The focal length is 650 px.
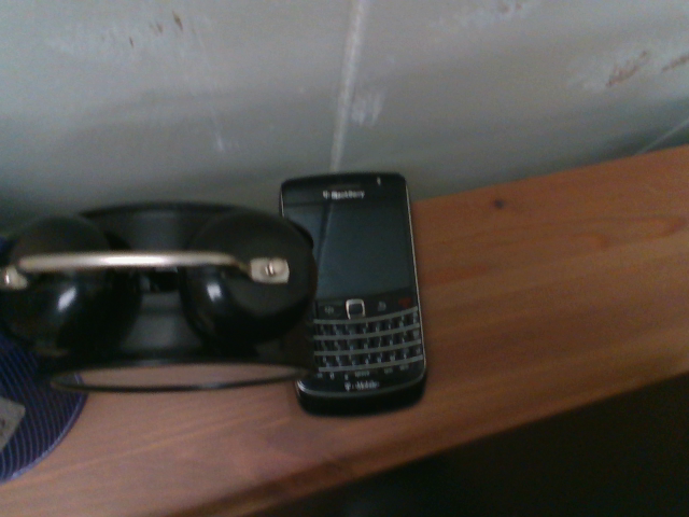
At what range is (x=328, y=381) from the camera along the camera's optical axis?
311 millimetres

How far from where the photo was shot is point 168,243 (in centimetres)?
21.6

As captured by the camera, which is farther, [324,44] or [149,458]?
[149,458]

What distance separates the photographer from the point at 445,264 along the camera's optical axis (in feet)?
1.106

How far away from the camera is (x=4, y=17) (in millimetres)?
173

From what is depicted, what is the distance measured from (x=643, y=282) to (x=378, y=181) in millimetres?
150

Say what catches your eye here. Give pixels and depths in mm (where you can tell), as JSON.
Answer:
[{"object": "dark blurred band", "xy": [539, 462]}, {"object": "black phone", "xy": [355, 291], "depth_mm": 315}]

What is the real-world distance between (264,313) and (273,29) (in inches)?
3.56

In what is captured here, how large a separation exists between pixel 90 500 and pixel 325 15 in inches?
9.39

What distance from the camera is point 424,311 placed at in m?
0.332

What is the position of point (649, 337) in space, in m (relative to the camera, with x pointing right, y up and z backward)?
(0.156, -0.044, -0.339)

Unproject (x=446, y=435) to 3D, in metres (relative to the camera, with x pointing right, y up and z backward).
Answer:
(0.049, -0.090, -0.323)

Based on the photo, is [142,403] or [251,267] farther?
[142,403]

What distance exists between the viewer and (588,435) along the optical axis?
1.046ft

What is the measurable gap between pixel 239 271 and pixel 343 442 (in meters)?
0.151

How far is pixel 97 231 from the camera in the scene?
0.675 feet

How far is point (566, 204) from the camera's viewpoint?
0.348 metres
